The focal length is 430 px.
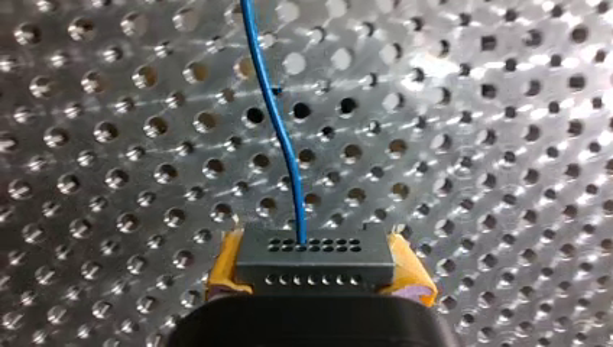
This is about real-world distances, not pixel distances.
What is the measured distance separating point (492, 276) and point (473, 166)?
0.186 ft

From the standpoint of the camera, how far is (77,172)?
182 millimetres

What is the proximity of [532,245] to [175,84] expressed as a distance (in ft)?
0.58

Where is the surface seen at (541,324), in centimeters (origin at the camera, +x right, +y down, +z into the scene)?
(11.8, 7.0, 22.1)

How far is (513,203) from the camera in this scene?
0.20 metres

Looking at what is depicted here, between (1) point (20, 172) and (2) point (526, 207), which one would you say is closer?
(1) point (20, 172)

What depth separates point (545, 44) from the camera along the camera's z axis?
0.604 feet

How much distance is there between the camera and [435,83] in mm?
185

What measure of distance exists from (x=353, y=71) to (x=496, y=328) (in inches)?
5.76

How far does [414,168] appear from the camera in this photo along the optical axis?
7.65 inches

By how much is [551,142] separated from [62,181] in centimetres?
21.3

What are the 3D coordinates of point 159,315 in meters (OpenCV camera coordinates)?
(-0.069, 0.061, 0.203)

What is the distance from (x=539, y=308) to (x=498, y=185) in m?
0.07

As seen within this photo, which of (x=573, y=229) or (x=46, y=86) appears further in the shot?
(x=573, y=229)

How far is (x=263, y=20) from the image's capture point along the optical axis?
17.3cm

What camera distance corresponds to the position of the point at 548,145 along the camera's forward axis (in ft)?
0.64

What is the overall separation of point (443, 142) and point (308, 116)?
0.199ft

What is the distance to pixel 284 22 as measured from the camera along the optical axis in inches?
6.82

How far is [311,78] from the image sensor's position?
0.18 meters

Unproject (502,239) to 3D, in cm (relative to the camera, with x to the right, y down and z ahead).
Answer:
(9.2, 2.5, 20.7)
